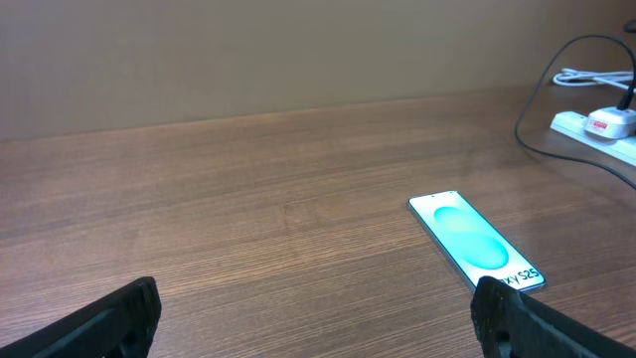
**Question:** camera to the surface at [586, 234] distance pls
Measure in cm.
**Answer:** 35cm

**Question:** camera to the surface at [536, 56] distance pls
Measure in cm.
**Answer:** 73cm

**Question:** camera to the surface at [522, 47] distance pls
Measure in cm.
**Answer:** 70cm

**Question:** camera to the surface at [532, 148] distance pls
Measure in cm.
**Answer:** 51cm

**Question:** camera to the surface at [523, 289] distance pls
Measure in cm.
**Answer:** 29cm

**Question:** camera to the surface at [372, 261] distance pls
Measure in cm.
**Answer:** 32cm

